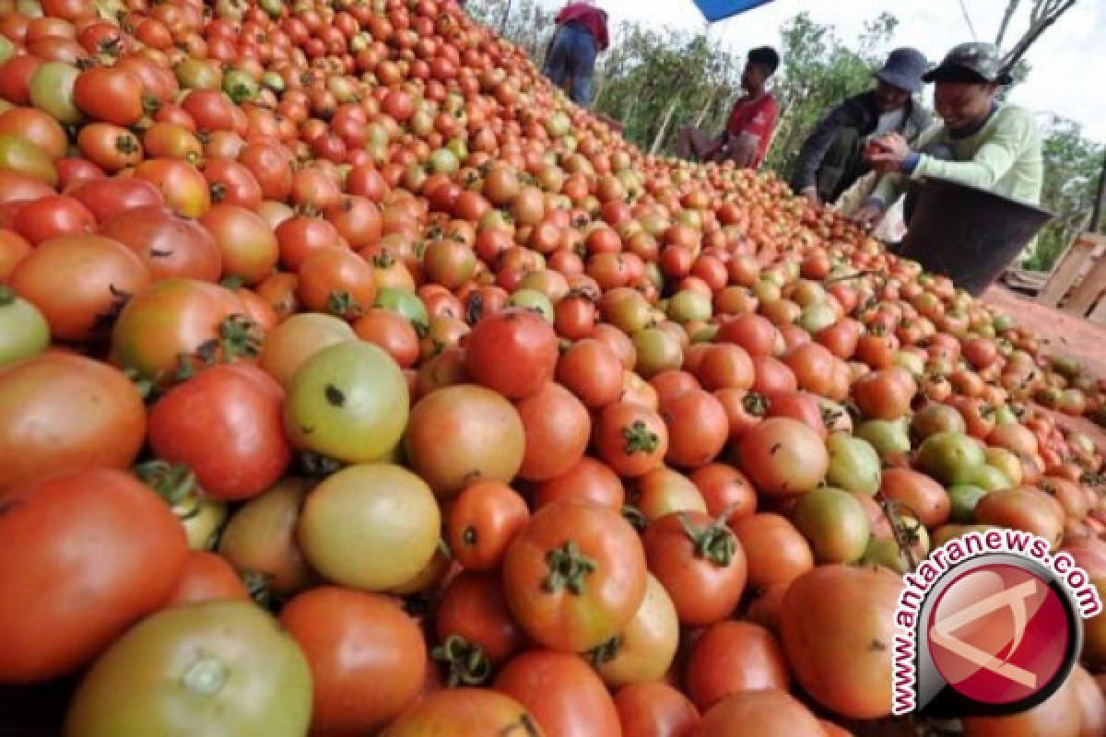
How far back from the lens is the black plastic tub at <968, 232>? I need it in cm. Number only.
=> 212
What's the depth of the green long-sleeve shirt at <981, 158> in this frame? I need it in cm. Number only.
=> 226
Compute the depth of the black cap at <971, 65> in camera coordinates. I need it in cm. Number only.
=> 217
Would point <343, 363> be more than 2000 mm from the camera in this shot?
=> No
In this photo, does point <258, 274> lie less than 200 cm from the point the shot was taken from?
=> Yes
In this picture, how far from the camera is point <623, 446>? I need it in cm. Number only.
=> 94
